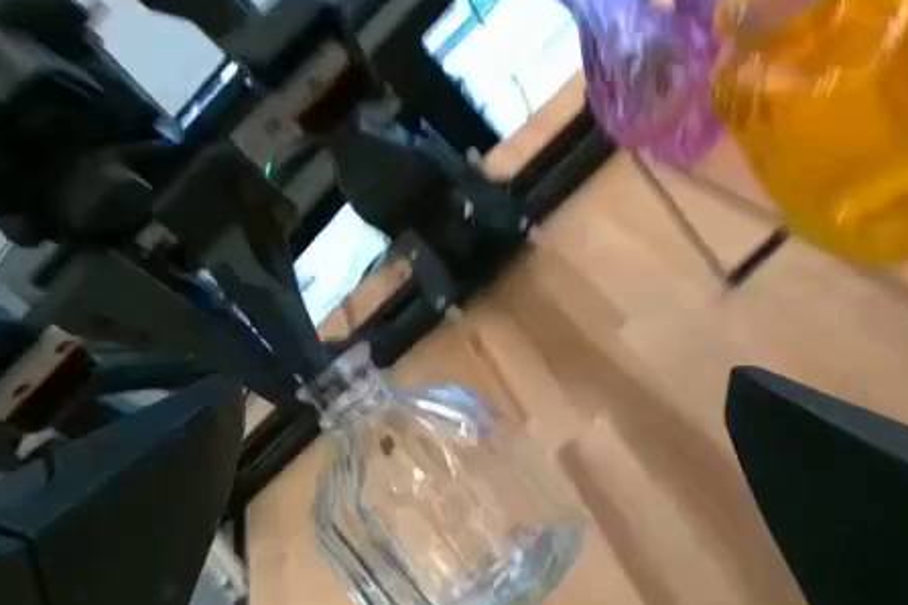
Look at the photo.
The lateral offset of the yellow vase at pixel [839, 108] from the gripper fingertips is 106 millimetres to the right.
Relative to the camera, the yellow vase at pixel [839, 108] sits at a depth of 183 millimetres.
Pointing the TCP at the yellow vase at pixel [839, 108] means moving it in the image up.
